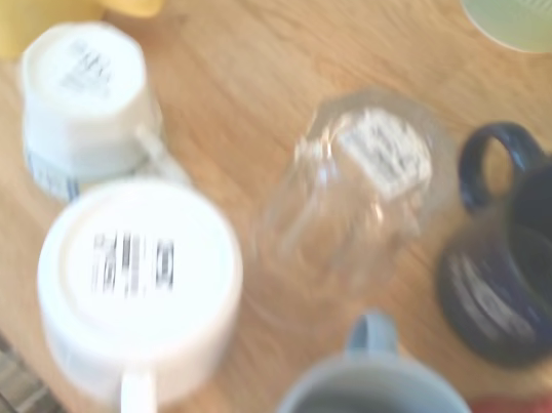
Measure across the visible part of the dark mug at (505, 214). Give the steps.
Actual size ≈ 13.5 cm
Edge pixels: (505, 123), (505, 365)
Apparent size = 365 - 123 = 242 px
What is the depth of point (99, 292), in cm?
25.6
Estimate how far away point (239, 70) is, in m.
0.404
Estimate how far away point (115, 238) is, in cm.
26.6
